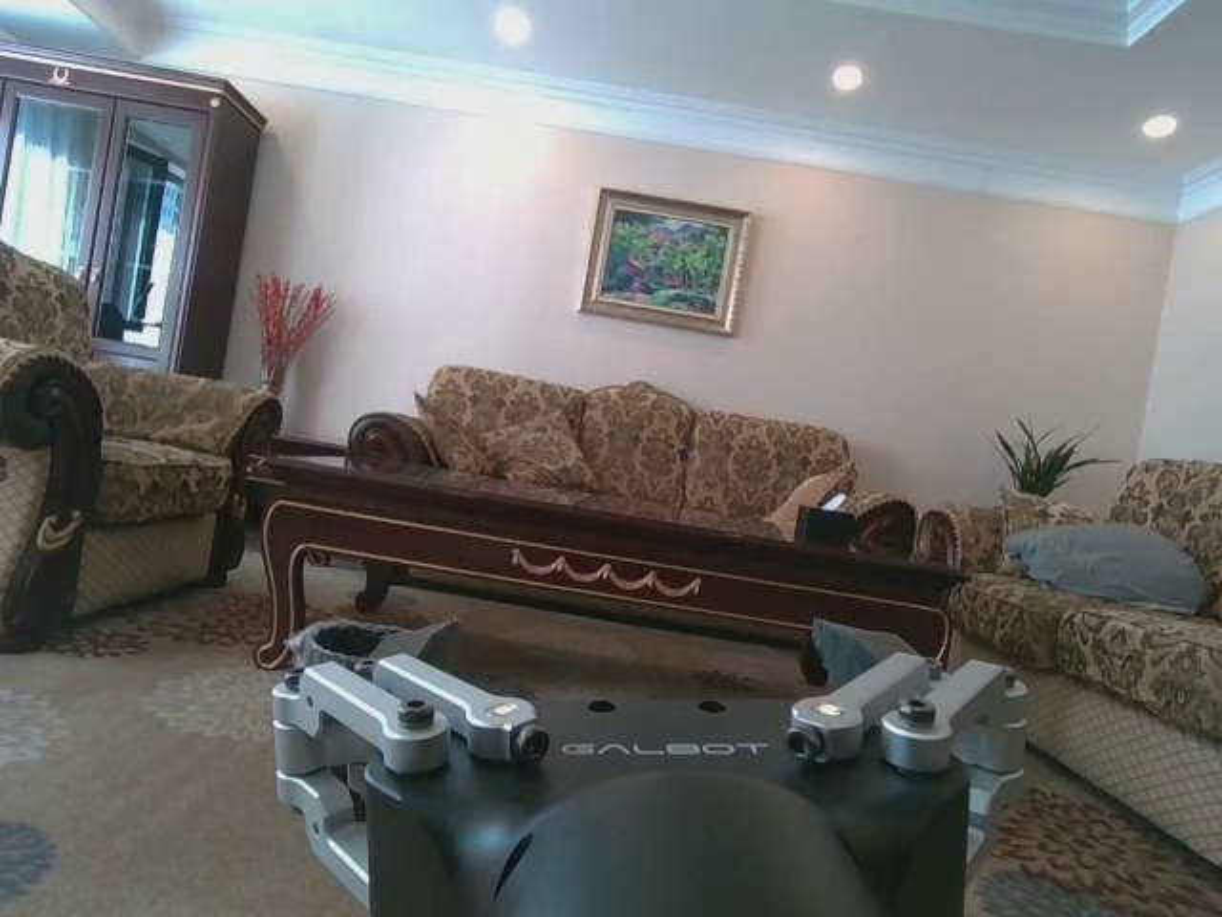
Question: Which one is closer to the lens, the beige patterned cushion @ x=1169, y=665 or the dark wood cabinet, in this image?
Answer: the beige patterned cushion

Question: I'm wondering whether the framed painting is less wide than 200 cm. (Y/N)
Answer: Y

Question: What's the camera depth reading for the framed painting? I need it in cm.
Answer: 384.5 cm

